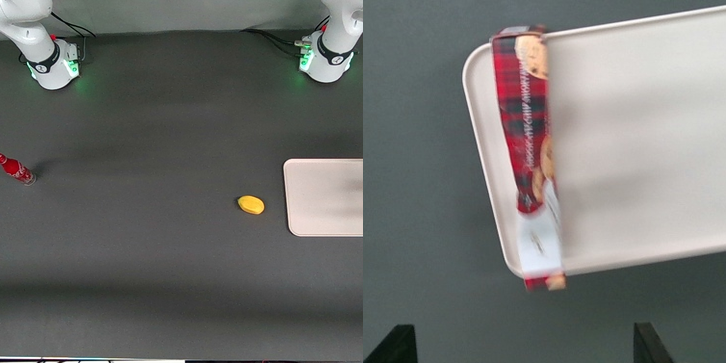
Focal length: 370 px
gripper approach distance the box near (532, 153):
15.8 cm
